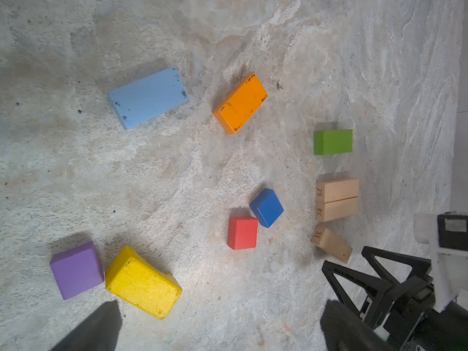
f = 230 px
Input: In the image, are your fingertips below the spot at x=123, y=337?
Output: no
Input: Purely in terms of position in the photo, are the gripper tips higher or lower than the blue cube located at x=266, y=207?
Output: lower
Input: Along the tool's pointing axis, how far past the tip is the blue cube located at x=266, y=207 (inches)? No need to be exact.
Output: 6
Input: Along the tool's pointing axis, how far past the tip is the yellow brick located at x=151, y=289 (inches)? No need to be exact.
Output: 3
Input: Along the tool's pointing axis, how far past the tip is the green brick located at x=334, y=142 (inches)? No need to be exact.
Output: 9
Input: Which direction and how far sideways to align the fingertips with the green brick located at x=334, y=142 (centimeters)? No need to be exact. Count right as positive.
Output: +15
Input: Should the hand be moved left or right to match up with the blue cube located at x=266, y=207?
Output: right
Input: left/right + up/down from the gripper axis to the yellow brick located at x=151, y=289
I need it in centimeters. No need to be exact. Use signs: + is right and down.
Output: (-6, +8)
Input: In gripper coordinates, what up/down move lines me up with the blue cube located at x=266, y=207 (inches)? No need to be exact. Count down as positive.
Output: +2
